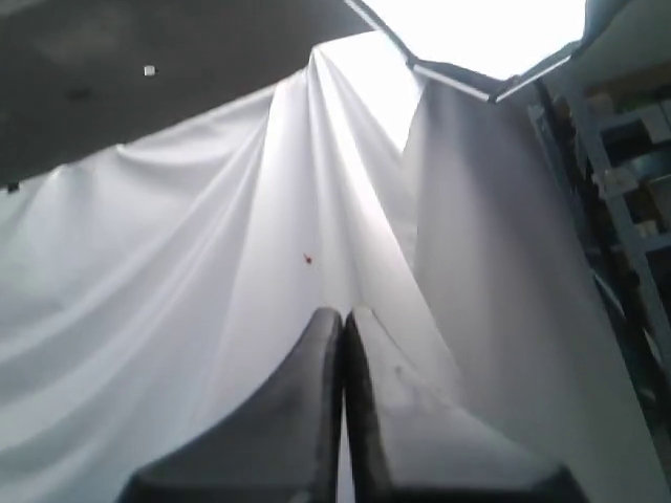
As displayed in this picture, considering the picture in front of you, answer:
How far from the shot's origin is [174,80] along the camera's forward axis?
4.695ft

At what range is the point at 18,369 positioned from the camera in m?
0.80

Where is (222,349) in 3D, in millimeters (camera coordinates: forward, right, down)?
(732, -157, 169)

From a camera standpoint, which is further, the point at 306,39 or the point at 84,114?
the point at 84,114

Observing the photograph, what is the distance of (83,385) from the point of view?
0.79 meters

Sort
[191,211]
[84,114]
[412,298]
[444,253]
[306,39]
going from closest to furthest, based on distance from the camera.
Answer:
[412,298]
[444,253]
[191,211]
[306,39]
[84,114]

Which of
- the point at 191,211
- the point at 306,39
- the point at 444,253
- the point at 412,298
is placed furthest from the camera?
the point at 306,39

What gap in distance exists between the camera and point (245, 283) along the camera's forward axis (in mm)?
743

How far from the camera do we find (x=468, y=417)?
71mm

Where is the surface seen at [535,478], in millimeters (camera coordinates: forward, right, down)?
(53, 20, 25)

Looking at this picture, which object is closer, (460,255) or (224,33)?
(460,255)

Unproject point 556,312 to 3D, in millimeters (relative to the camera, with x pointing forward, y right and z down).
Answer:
(749, 320, 119)

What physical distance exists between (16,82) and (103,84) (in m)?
0.25

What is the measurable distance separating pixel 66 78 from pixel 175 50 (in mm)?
325

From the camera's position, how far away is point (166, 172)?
82.3 centimetres

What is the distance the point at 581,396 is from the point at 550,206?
27.1cm

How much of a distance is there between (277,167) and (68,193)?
355 mm

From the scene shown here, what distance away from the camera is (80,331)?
0.81 meters

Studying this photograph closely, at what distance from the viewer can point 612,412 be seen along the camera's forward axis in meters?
0.73

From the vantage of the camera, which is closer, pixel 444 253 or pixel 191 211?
pixel 444 253

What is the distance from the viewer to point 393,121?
744mm

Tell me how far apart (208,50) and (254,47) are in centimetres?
13.0

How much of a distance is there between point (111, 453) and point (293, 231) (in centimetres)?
42.8
